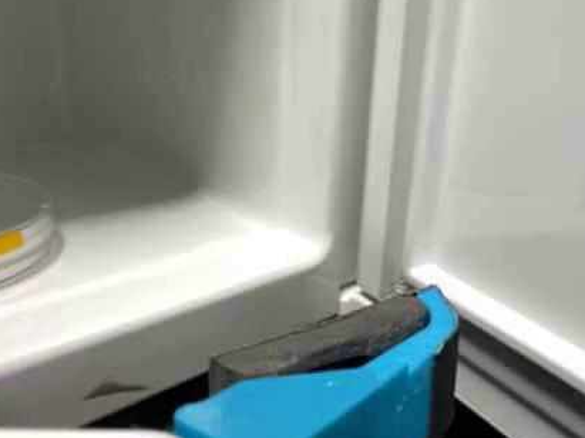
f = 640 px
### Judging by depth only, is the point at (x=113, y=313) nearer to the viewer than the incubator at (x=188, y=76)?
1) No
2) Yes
2

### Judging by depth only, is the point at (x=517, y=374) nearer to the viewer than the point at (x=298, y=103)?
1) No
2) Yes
2

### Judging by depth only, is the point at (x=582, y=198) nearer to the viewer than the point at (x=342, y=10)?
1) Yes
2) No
1

